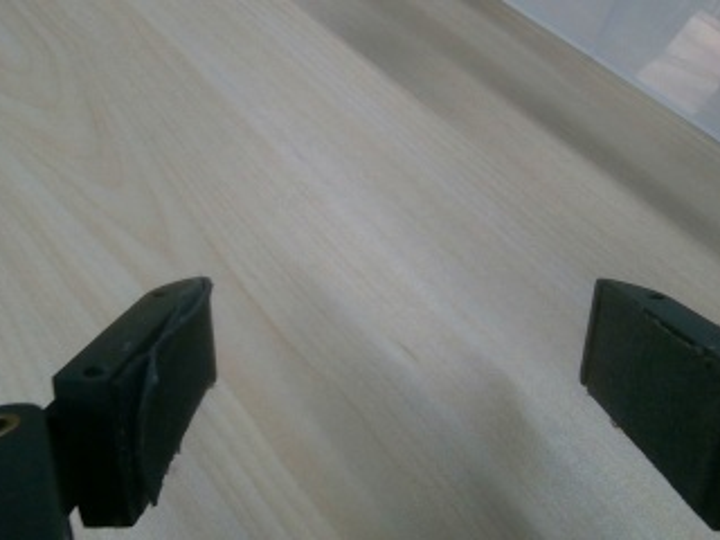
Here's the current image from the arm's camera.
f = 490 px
**Question:** Find the distance between the spot at pixel (444, 435) and the camera. In m, please. A rough figure will do.
**Answer:** 0.13 m

**Question:** Of the spot at pixel (140, 408) and the spot at pixel (59, 352), is the latter farther from the camera? Return a boolean.
**Answer:** true

**Question:** Need the closer of the spot at pixel (293, 462) and the spot at pixel (244, 59) to the camera.
**Answer:** the spot at pixel (293, 462)

**Question:** how far past the spot at pixel (286, 228) is the spot at pixel (109, 75), depth-wise
In m, please. A rough figure will do.
**Answer:** 0.03 m

**Question:** Let me check the distance from the spot at pixel (293, 462) to the spot at pixel (286, 228). In m, please. A rough figure will do.
**Answer:** 0.07 m

**Question:** Could you work out the distance between the spot at pixel (140, 408) and the spot at pixel (444, 435)? In m, please. A rough figure will do.
**Answer:** 0.08 m

